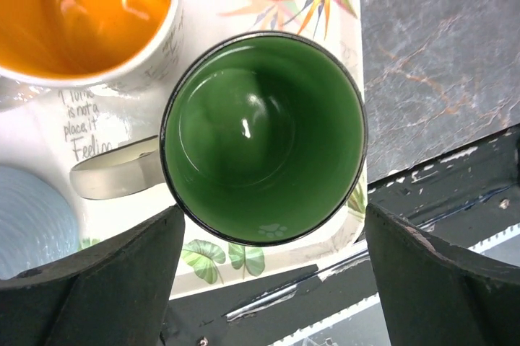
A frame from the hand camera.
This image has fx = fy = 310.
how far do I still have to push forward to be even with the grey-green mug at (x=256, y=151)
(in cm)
About 7.1 cm.
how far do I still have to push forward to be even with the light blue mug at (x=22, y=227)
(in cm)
About 0.9 cm.
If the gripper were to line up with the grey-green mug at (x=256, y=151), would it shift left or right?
Left, as far as I can tell.
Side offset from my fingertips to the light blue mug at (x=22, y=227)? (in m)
Around 0.143 m left.
